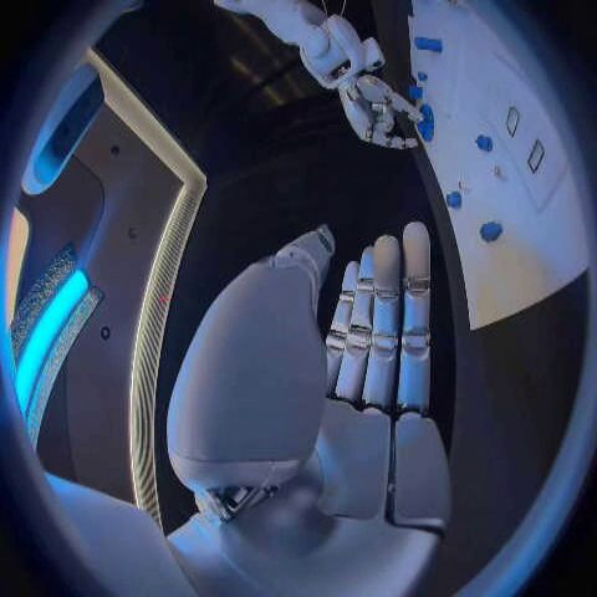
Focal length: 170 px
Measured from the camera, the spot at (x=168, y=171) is 44.2 inches away.
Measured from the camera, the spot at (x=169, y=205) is 46.6 inches away.
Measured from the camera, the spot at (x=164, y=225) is 45.6 inches away.
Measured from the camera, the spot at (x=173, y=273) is 49.1 inches away.
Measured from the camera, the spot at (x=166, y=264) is 46.5 inches away.
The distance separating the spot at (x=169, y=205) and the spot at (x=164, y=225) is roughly 6.6 inches.
